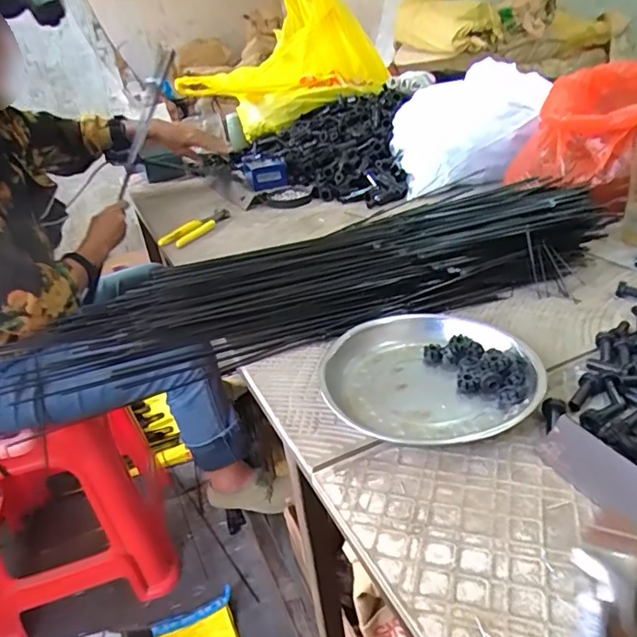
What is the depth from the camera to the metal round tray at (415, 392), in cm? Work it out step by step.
Opposite edges: (319, 380), (548, 380)
Actual span parallel to the image plane ≈ 20.9 cm
Span in pixels = 548 - 319 = 229 px
Focal length ≈ 530 px
Distance from the camera = focal length · actual span / span in pixels = 530 · 20.9 / 229 = 48.4 cm
